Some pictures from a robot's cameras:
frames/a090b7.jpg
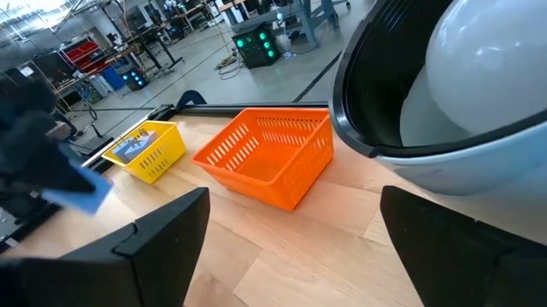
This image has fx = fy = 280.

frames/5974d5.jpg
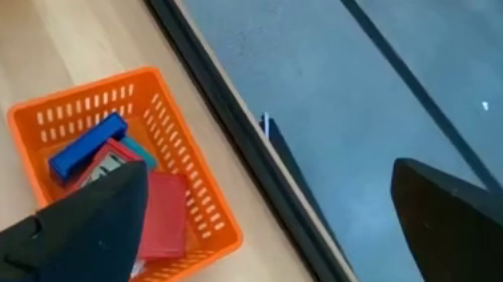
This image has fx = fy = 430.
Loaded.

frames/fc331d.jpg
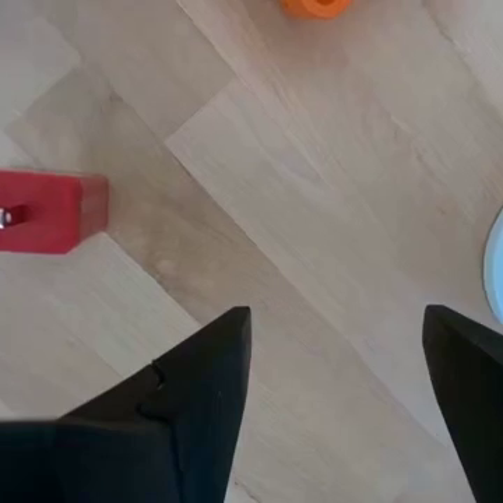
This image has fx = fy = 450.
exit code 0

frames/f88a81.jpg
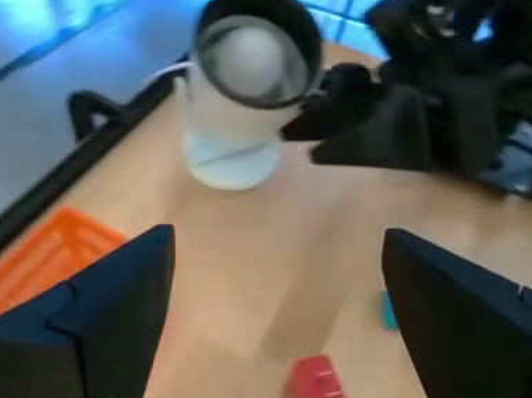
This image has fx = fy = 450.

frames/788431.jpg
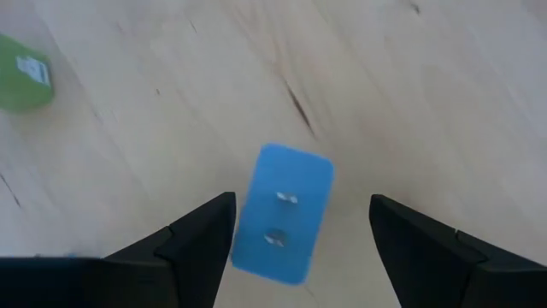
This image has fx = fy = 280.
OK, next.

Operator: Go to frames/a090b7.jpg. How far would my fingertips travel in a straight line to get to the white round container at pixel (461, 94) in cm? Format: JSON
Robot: {"value_cm": 6.8}
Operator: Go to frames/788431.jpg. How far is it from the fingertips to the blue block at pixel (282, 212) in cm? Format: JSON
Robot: {"value_cm": 1.2}
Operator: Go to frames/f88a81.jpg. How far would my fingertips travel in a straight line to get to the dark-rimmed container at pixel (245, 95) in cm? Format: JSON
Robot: {"value_cm": 28.0}
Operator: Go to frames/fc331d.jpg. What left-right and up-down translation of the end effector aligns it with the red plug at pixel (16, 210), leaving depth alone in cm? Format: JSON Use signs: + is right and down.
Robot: {"right_cm": -10.4, "down_cm": -1.5}
